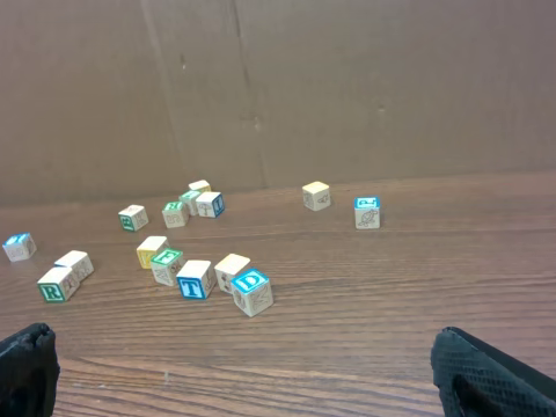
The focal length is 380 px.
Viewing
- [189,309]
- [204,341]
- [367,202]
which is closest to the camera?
[204,341]

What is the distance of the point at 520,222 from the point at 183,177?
20.42 inches

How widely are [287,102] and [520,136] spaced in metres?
0.339

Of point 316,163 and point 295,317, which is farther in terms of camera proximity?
point 316,163

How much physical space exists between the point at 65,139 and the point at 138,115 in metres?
0.183

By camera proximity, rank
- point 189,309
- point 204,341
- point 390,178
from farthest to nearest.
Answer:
point 390,178 → point 189,309 → point 204,341

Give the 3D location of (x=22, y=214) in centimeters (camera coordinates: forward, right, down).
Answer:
(72.1, -51.6, 1.3)

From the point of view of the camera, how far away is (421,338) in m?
0.320

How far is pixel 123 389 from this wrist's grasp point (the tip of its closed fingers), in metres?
0.278

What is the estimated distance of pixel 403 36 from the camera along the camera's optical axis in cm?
51.8

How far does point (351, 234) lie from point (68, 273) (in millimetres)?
354

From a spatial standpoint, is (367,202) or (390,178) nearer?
(367,202)

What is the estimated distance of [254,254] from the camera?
47.3cm

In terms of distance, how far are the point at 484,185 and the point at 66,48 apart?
700 mm

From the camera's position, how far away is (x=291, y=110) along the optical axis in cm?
59.1

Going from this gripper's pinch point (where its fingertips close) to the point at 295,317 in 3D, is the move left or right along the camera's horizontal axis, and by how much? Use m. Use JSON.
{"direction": "right", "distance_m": 0.023}

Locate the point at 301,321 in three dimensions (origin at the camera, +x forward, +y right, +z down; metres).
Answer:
(0.357, 0.022, 0.107)

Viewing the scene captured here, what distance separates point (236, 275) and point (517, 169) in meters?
0.459

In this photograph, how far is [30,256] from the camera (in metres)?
0.552

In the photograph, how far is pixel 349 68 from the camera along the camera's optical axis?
0.549m

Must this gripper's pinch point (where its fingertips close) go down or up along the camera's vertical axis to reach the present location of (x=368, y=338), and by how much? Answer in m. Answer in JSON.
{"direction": "down", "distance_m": 0.078}

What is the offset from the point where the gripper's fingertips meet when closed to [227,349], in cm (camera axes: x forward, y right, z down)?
(24.3, -4.0, 9.3)

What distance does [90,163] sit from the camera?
0.719m

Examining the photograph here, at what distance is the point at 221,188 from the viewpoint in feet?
2.237

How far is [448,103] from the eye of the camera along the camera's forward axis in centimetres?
55.0

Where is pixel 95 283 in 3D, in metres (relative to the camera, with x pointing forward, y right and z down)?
(0.463, -0.233, 0.095)

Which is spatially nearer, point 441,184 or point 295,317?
point 295,317
